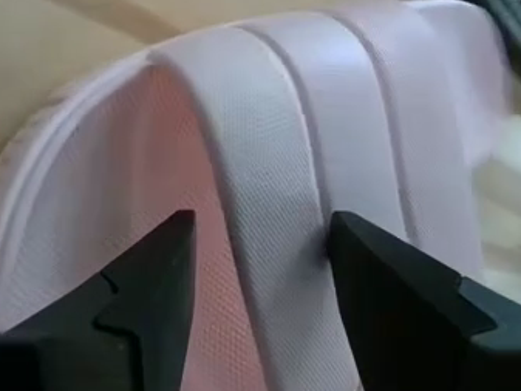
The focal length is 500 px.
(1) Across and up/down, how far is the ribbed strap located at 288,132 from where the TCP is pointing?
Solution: Right: 0.1 in / up: 1.0 in.
